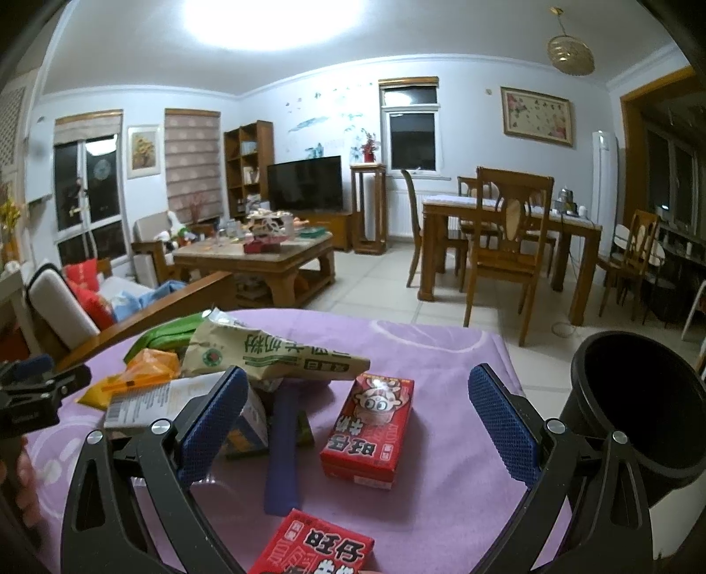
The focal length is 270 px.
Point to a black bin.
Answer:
(635, 406)

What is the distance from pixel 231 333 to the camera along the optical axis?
20.4 cm

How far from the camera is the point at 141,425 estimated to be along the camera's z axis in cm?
11.5

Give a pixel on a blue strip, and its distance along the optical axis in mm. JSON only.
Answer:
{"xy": [283, 446], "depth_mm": 174}

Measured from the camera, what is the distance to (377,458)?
0.485 feet

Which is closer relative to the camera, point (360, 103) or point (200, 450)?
point (200, 450)

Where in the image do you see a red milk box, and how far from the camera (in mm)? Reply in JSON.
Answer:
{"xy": [371, 423], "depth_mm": 172}

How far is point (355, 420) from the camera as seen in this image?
17.5 centimetres

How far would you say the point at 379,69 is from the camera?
109.11 inches

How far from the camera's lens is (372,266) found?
2892mm

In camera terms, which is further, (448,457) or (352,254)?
(352,254)

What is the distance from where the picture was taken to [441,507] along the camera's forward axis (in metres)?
0.136

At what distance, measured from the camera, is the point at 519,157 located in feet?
8.694

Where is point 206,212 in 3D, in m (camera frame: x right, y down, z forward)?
(-2.288, -1.264, 3.614)

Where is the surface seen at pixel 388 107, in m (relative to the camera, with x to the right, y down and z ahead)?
(0.442, -2.533, 3.050)

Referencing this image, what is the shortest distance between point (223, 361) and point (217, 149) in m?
4.657

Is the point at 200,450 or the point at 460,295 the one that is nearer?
the point at 200,450

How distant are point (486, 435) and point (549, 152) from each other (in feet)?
12.311

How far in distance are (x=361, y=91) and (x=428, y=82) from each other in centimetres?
92.8

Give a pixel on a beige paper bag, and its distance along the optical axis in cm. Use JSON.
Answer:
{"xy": [273, 353], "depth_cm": 18.8}

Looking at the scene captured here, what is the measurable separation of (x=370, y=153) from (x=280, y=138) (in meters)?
1.668
